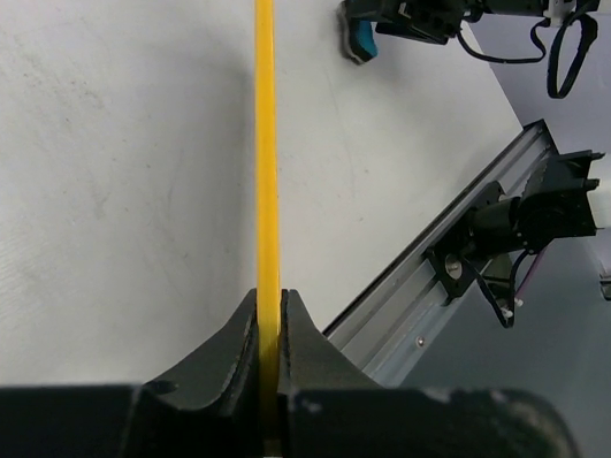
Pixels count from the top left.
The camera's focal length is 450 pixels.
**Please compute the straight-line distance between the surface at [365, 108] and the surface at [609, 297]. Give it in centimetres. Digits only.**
56.7

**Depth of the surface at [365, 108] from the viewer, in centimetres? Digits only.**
51.4

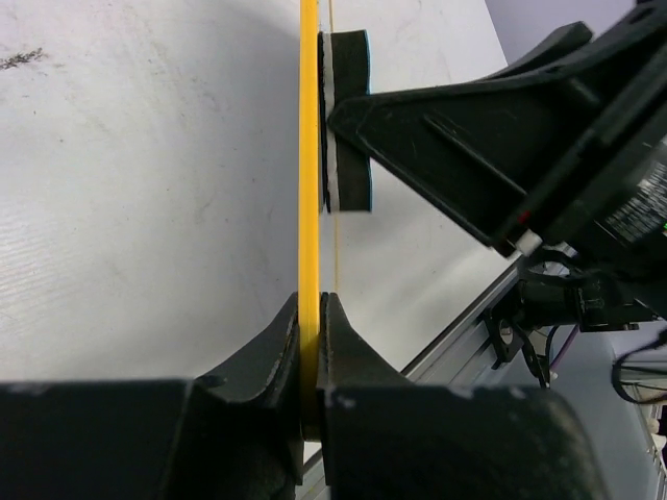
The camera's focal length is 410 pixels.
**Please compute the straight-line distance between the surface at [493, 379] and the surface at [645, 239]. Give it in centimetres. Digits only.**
32.3

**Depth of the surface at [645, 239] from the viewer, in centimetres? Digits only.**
17.3

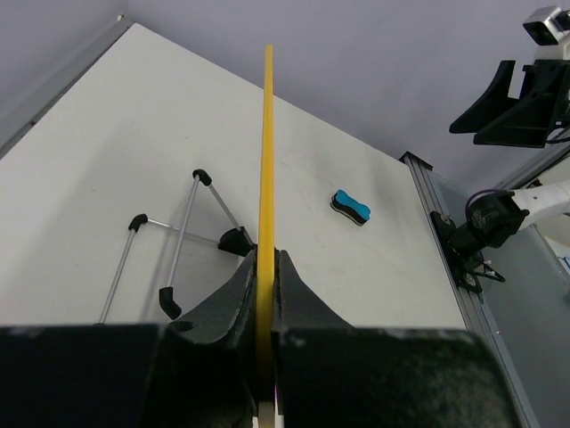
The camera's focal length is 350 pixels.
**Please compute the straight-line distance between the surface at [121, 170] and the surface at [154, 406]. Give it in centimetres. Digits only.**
45.3

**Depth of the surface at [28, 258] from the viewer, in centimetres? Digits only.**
32.0

